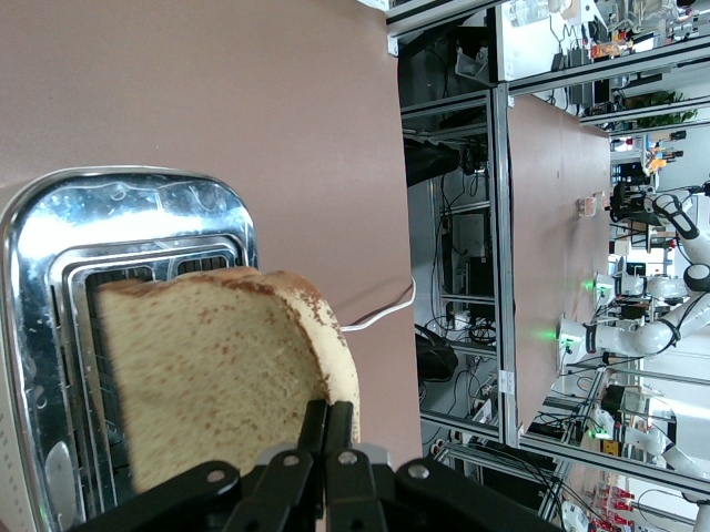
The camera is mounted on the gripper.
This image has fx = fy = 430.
depth reading for the bread near [212, 372] (centimeters) = 18.4
nearest to cam (the surface at [310, 400]|the surface at [164, 190]) = surface at [310, 400]
sensor-to-surface at [507, 227] distance (centimeters) = 131.4
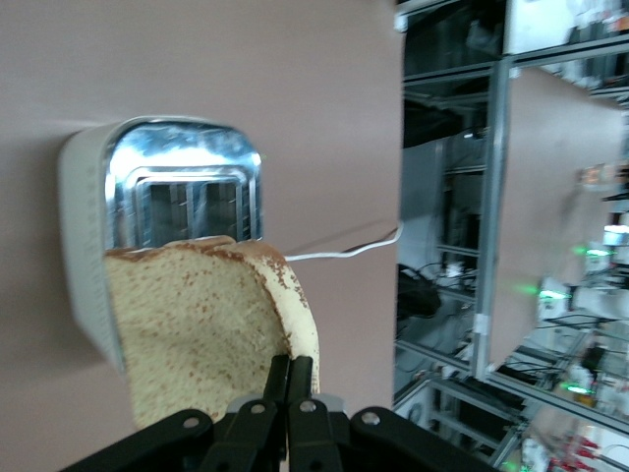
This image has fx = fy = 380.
depth reading for the surface at [181, 22] (centimeters) = 48.2
nearest to cam (the bread near [202, 329]|the surface at [585, 134]) = bread near [202, 329]
sensor-to-surface at [90, 161] distance (centimeters) = 30.9
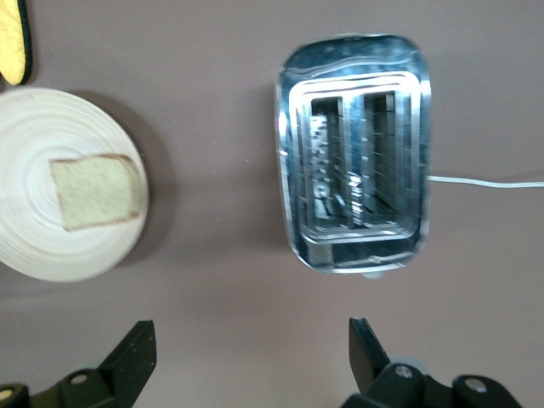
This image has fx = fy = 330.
depth reading for the surface at [10, 289] (centimeters) = 61.4
nearest to cam (the toaster near [354, 152]|the surface at [32, 228]) = toaster near [354, 152]
sensor-to-surface at [239, 198] distance (centimeters) = 54.0
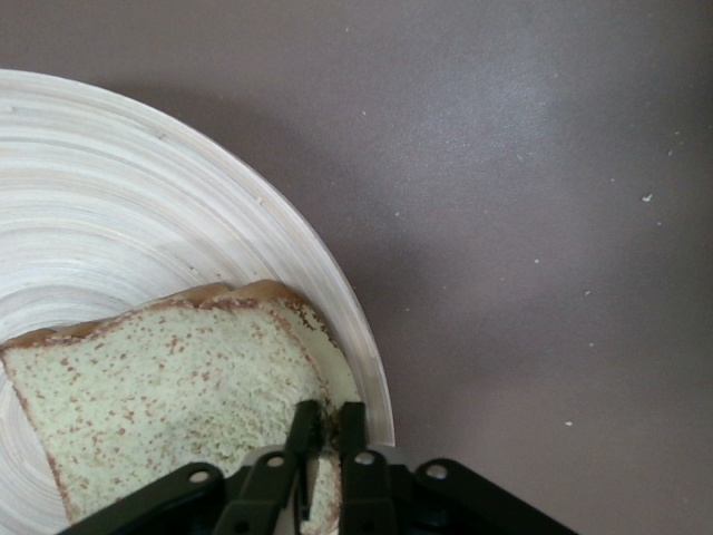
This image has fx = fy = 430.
depth reading for the bread near [156, 401] (centimeters) = 17.0
sensor-to-plate near [113, 223] distance (centimeters) = 18.2
